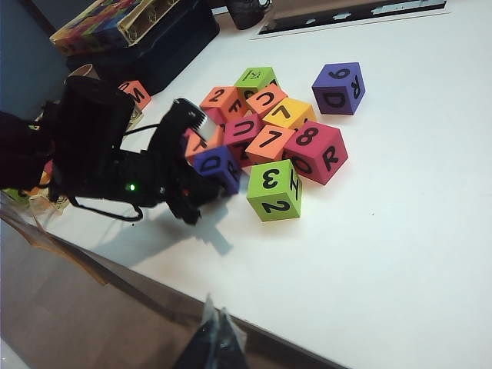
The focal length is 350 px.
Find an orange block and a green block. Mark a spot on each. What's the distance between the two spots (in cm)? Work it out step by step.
Orange block: at (265, 149), depth: about 43.9 cm
Green block: at (274, 195), depth: about 38.6 cm
Difference across the image: about 5.7 cm
Depth difference = 43.9 - 38.6 = 5.3 cm
Straight-line distance = sqrt(difference across the image^2 + depth difference^2) = sqrt(5.7^2 + 5.3^2) = 7.8 cm
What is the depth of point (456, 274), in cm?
30.6
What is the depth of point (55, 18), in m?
2.74
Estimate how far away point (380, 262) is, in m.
0.34
